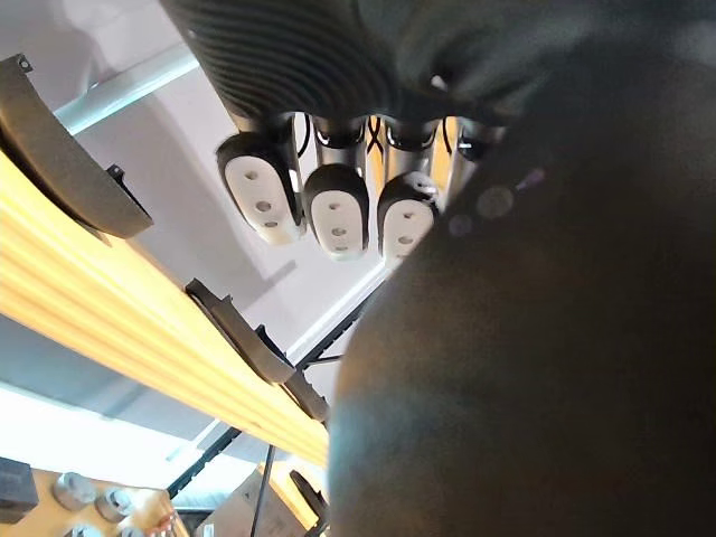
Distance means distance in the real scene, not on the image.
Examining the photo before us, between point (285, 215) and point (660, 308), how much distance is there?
8.8cm

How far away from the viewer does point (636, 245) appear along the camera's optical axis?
4.4 cm

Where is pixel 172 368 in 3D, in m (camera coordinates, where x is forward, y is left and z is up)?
(0.274, 0.162, -0.073)

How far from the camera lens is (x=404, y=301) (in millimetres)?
62

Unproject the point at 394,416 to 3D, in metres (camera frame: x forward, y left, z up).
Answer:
(0.058, -0.004, -0.024)

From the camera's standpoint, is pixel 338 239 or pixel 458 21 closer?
pixel 458 21

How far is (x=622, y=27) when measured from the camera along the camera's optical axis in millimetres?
43

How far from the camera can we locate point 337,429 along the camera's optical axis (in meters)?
0.070

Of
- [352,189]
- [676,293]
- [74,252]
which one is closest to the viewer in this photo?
[676,293]

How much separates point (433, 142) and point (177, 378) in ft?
0.951

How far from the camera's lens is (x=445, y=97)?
6.2 centimetres

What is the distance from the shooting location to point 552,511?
40 mm

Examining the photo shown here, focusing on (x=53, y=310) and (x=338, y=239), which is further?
(x=53, y=310)

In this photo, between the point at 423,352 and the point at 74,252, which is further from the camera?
the point at 74,252

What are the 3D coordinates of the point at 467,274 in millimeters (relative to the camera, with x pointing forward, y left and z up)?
(56, -16, 1)

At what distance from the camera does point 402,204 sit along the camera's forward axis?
3.42 inches

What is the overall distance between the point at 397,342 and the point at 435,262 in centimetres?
1.6

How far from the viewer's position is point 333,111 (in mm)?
68

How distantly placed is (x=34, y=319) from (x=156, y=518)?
33.99 inches

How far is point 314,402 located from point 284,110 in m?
0.693

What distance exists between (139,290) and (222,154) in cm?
22.8

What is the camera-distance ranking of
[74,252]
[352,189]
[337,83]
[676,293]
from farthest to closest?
1. [74,252]
2. [352,189]
3. [337,83]
4. [676,293]

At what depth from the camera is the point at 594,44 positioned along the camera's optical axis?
46 millimetres
